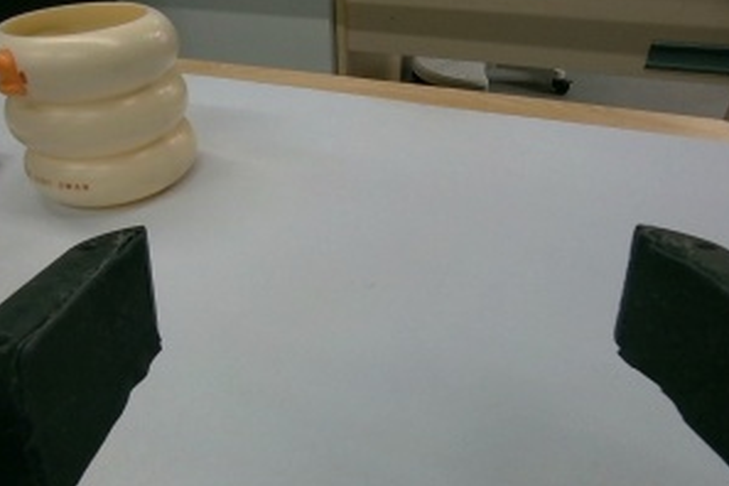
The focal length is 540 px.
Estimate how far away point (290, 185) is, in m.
0.33
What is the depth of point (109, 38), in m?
0.27
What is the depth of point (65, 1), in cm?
142.3
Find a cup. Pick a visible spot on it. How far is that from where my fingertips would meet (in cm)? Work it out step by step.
Where the fingertips would meet: at (382, 247), depth: about 11.2 cm
Cup: at (89, 101), depth: about 27.9 cm
Ahead = object depth - fingertip depth = 27.9 - 11.2 = 16.7 cm
Right of the fingertips: about -14.0 cm
Down from the fingertips: about -6.6 cm
Straight-line distance = sqrt(ahead^2 + right^2 + down^2) = sqrt(16.7^2 + (-14.0)^2 + (-6.6)^2) = 22.8 cm
